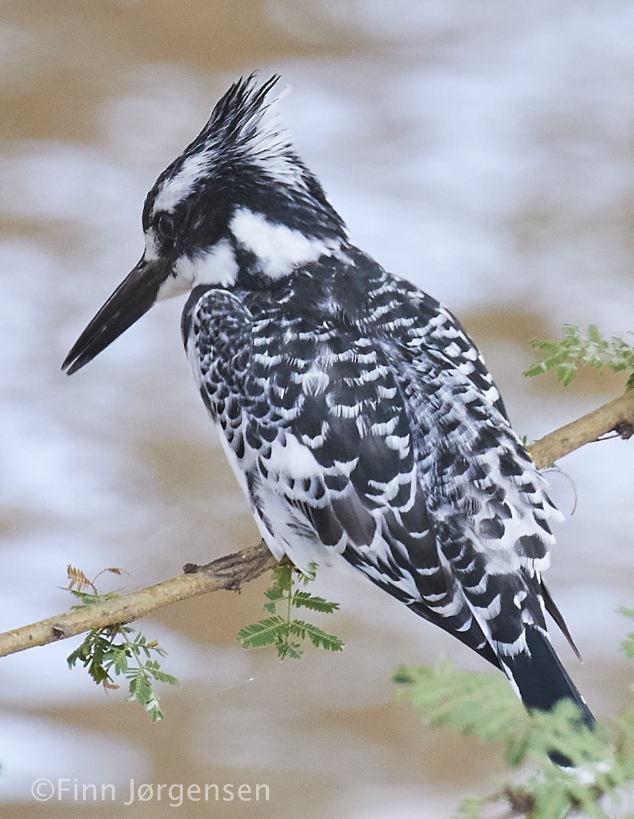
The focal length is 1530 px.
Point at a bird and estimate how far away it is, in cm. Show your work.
Location: (347, 398)
Edges: (175, 162), (583, 722)
Apparent size = sqrt((583 - 175)^2 + (722 - 162)^2) = 693 px
Physical size: about 20.0 cm
Distance from the camera = focal length * physical size / apparent size = 1530 * 20.0 / 693 = 44.2 cm
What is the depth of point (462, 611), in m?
0.411
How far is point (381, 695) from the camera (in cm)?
63.9
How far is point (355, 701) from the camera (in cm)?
63.8
